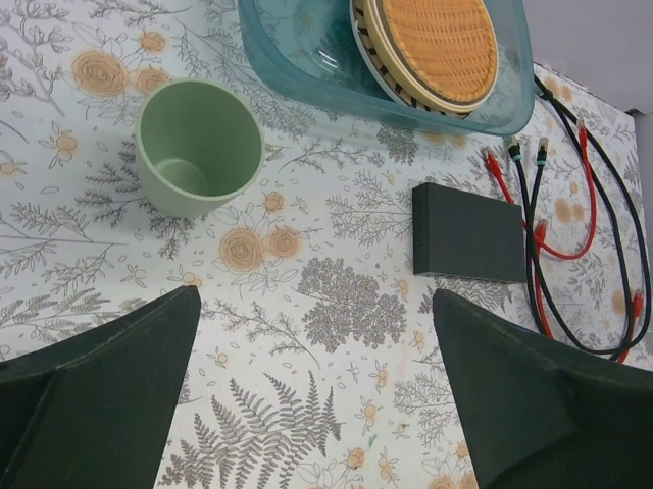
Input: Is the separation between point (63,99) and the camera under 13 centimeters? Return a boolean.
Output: false
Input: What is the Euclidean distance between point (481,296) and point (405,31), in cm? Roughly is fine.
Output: I'd say 31 centimeters.
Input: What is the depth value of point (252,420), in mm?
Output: About 334 millimeters.
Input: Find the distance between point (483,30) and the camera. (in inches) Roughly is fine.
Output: Close to 19 inches.
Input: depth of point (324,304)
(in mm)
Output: Around 382 millimeters.
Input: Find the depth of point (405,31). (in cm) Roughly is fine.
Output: It's about 41 centimeters away.
